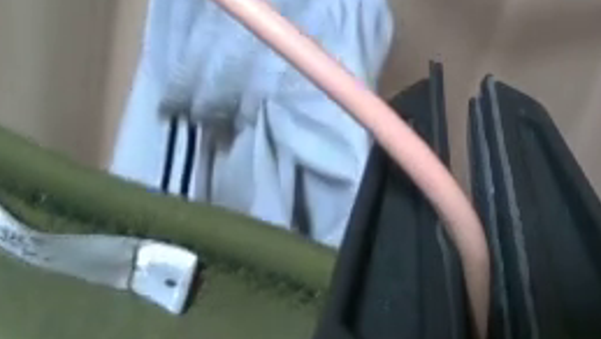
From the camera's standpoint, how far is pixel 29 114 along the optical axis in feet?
3.06

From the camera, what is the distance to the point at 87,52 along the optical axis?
910mm

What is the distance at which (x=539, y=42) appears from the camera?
67.5 centimetres

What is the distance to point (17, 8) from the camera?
2.780ft

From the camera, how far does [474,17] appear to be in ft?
2.25

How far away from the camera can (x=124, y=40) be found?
0.90 meters
